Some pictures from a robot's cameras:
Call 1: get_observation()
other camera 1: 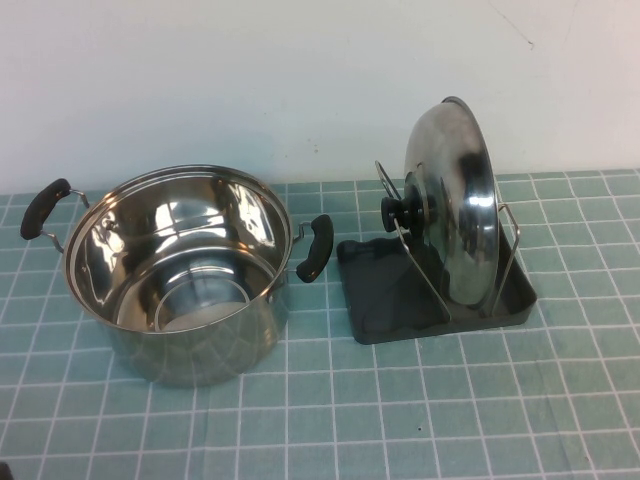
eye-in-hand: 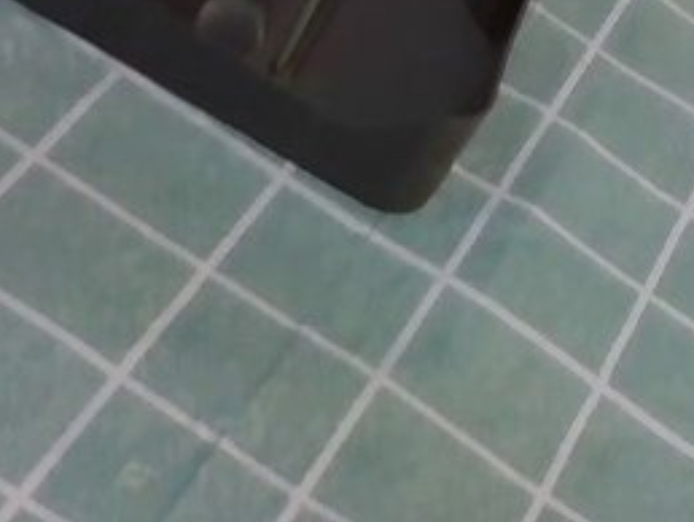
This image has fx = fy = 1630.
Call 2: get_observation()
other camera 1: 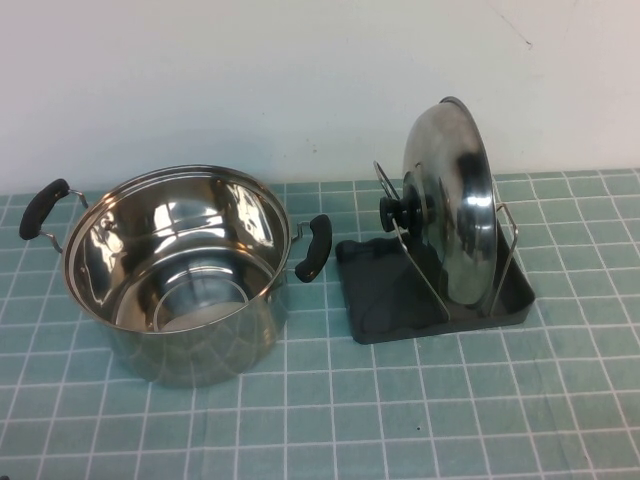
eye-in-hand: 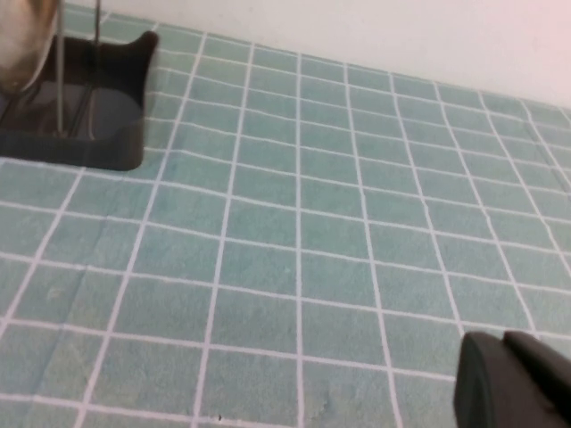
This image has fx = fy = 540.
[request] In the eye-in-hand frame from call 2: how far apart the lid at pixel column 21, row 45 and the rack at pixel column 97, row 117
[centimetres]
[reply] 7.0
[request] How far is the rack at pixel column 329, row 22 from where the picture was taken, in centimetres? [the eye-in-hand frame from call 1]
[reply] 45.0
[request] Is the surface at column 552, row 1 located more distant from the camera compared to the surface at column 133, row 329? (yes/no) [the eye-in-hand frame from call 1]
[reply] Yes
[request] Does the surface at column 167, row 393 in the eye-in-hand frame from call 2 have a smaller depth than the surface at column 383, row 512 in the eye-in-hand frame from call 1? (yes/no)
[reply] Yes
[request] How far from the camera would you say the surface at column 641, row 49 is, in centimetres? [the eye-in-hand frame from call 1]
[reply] 49.6
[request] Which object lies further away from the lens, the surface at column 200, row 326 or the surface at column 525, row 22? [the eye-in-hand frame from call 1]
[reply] surface at column 525, row 22
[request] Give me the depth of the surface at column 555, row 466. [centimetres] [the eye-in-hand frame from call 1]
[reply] 38.4
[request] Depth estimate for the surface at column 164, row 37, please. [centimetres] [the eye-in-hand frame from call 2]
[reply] 51.3
